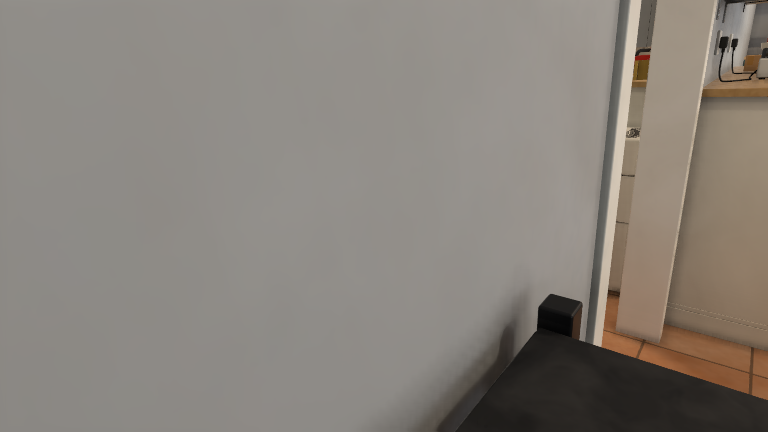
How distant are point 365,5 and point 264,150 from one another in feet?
0.278

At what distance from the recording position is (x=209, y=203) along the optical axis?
15.4cm

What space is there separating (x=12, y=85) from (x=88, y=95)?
0.054ft

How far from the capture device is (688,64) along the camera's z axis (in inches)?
51.14

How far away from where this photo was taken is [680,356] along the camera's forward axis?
1.510 metres

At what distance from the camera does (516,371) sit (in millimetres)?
330

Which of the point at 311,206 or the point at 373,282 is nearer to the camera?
the point at 311,206

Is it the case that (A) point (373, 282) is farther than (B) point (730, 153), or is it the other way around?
(B) point (730, 153)

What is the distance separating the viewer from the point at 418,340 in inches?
11.06

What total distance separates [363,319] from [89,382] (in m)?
0.127

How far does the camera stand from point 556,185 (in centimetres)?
44.5

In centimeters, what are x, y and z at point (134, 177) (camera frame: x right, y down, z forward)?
(-7.6, -1.2, 13.4)

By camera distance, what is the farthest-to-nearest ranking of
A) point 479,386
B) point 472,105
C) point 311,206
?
point 479,386, point 472,105, point 311,206

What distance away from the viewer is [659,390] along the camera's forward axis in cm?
30.3

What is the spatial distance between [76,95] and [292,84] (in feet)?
0.246

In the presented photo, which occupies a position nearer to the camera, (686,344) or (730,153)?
(730,153)

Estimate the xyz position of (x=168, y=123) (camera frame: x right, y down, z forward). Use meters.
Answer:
(-0.069, -0.029, 0.139)

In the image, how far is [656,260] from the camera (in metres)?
1.507

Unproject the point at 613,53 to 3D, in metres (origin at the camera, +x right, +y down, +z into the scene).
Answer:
(0.280, -0.199, 0.533)

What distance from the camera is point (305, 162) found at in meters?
0.185

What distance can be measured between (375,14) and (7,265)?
0.168m

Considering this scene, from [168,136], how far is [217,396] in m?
0.100

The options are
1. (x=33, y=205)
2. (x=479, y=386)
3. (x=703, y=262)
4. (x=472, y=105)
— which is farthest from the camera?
(x=703, y=262)
